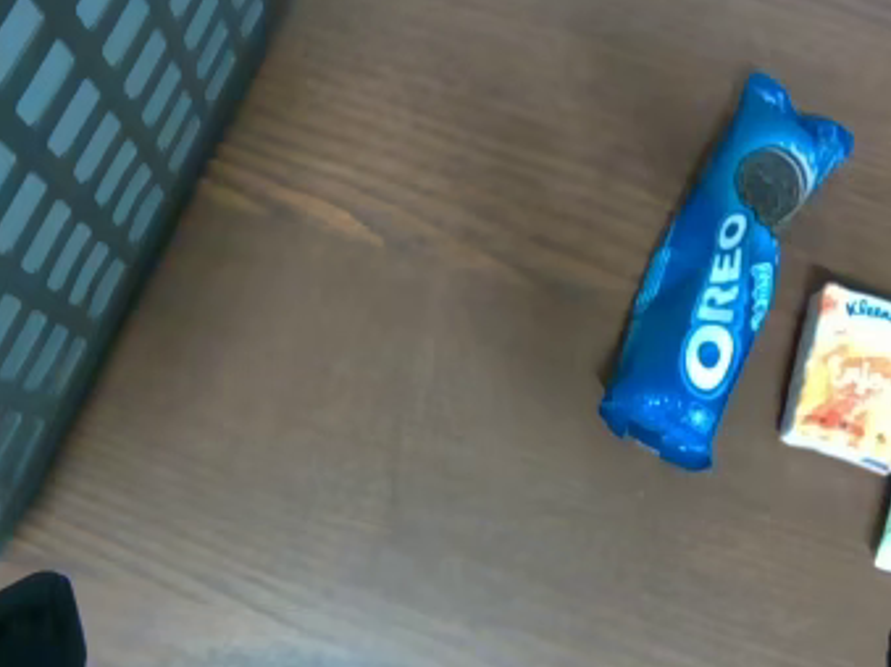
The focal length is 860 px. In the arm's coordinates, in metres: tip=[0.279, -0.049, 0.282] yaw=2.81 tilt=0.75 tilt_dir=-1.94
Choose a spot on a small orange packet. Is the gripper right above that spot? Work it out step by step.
Small orange packet: pixel (863, 350)
Going straight down, the gripper lands at: (455, 586)
Error right in the picture ≈ 0.175 m
Error up in the picture ≈ 0.098 m
Picture right, in the arm's axes = (cos(yaw), sin(yaw)) = (cos(2.81), sin(2.81)) = (-0.946, 0.326)
Picture up, in the arm's axes = (-sin(yaw), cos(yaw)) = (-0.326, -0.946)
Move = error right × picture right + error up × picture up = 0.175 × (-0.946, 0.326) + 0.098 × (-0.326, -0.946) = (-0.197, -0.036) m
New position = tip + move = (0.279, -0.049) + (-0.197, -0.036) = (0.082, -0.085) m
Distance to move = √((-0.197)² + (-0.036)²) = 0.200 m
Lined up (within 0.02 m)? 0.200 ≥ 0.02, so no
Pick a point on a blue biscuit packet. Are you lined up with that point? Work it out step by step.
Blue biscuit packet: pixel (705, 292)
Going straight down, the gripper lands at: (455, 586)
Error right in the picture ≈ 0.109 m
Error up in the picture ≈ 0.126 m
Picture right, in the arm's axes = (cos(yaw), sin(yaw)) = (cos(2.81), sin(2.81)) = (-0.946, 0.326)
Picture up, in the arm's axes = (-sin(yaw), cos(yaw)) = (-0.326, -0.946)
Move = error right × picture right + error up × picture up = 0.109 × (-0.946, 0.326) + 0.126 × (-0.326, -0.946) = (-0.144, -0.084) m
New position = tip + move = (0.279, -0.049) + (-0.144, -0.084) = (0.135, -0.133) m
Distance to move = √((-0.144)² + (-0.084)²) = 0.167 m
Lined up (within 0.02 m)? 0.167 ≥ 0.02, so no
